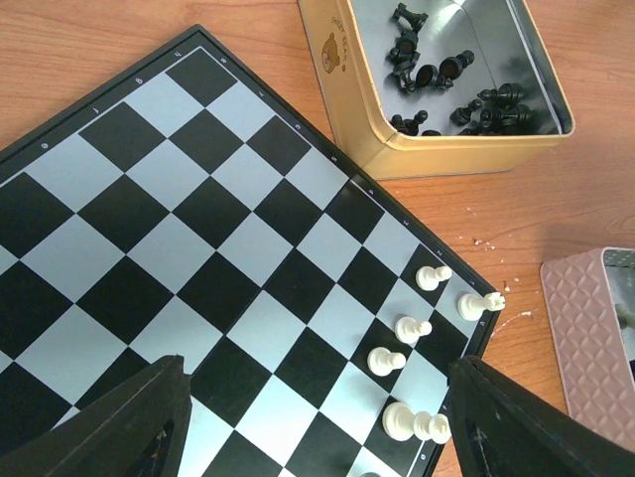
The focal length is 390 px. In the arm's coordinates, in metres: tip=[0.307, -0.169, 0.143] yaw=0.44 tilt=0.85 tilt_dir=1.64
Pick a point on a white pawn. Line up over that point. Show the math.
White pawn: at (384, 362)
Going straight down, the gripper lands at: (233, 380)
Offset right in the image ≈ 0.080 m
Offset up in the image ≈ 0.011 m
Image right, in the arm's axes = (cos(yaw), sin(yaw)) = (cos(0.44), sin(0.44)) = (0.905, 0.426)
Image up, in the arm's axes = (-sin(yaw), cos(yaw)) = (-0.426, 0.905)
Move = offset right × image right + offset up × image up = 0.080 × (0.905, 0.426) + 0.011 × (-0.426, 0.905) = (0.068, 0.044) m
New position = tip + move = (0.307, -0.169) + (0.068, 0.044) = (0.375, -0.125) m
Length of the move = √(0.068² + 0.044²) = 0.081 m
Lined up to begin with (within 0.02 m)? 0.081 ≥ 0.02, so no
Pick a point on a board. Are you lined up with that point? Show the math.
Board: at (182, 218)
Going straight down, the gripper lands at: (233, 380)
Offset right in the image ≈ -0.034 m
Offset up in the image ≈ 0.082 m
Image right, in the arm's axes = (cos(yaw), sin(yaw)) = (cos(0.44), sin(0.44)) = (0.905, 0.426)
Image up, in the arm's axes = (-sin(yaw), cos(yaw)) = (-0.426, 0.905)
Move = offset right × image right + offset up × image up = -0.034 × (0.905, 0.426) + 0.082 × (-0.426, 0.905) = (-0.066, 0.060) m
New position = tip + move = (0.307, -0.169) + (-0.066, 0.060) = (0.241, -0.109) m
Length of the move = √((-0.066)² + 0.060²) = 0.089 m
Lined up (within 0.02 m)? 0.089 ≥ 0.02, so no
